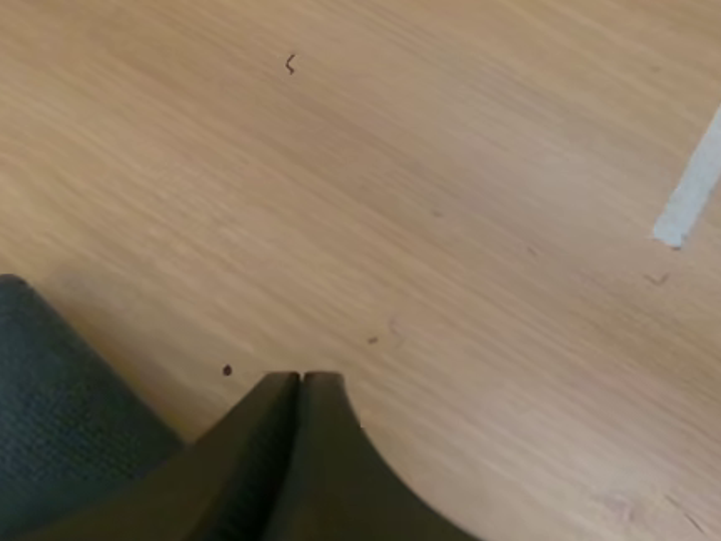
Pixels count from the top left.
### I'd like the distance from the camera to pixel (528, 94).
Approximately 243 mm

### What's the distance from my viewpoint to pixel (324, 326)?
Approximately 220 mm

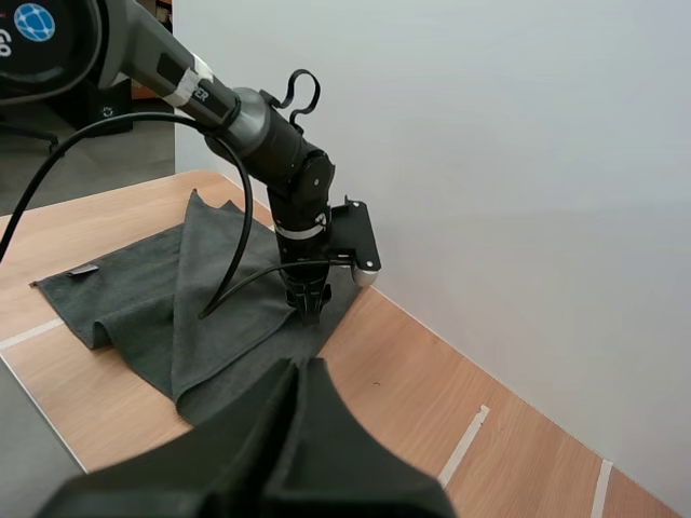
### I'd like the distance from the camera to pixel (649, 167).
Approximately 402 mm

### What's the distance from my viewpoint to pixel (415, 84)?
Approximately 510 mm

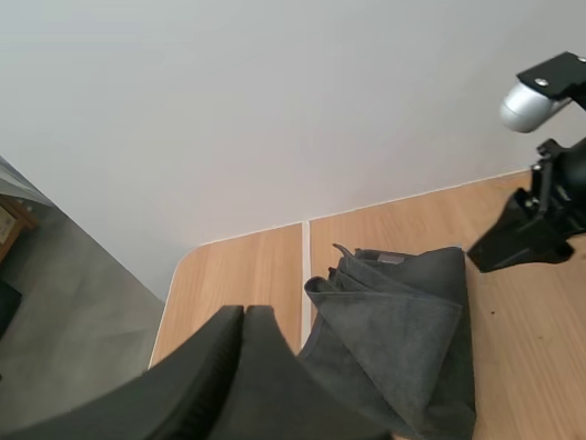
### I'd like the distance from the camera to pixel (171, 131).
Approximately 528 mm

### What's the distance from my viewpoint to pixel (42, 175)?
Approximately 581 mm

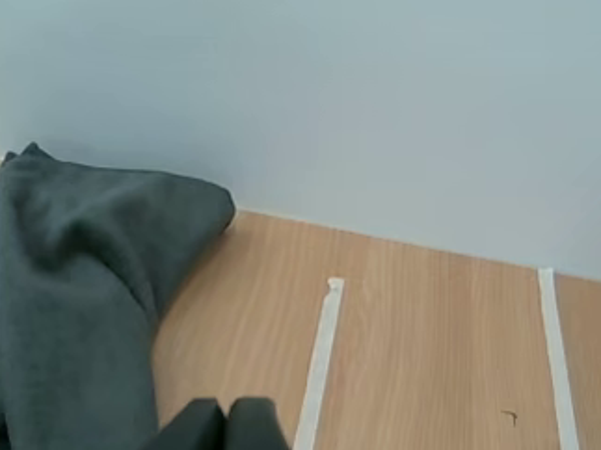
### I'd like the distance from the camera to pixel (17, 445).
Approximately 362 mm

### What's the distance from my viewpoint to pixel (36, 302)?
Approximately 415 mm

